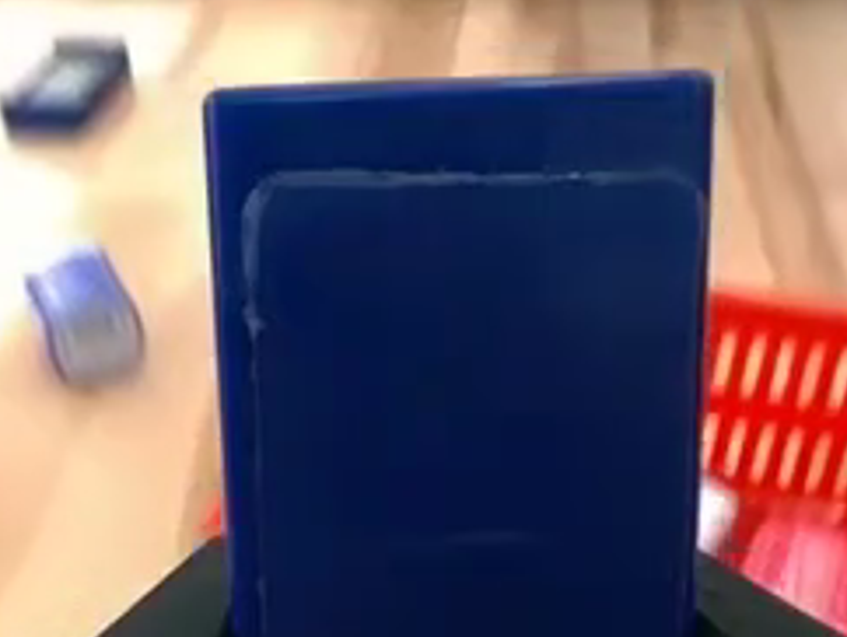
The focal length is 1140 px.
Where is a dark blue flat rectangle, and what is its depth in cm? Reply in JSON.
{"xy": [463, 456], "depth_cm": 8.1}
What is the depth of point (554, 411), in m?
0.080
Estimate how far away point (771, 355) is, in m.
0.281
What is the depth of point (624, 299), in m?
0.078
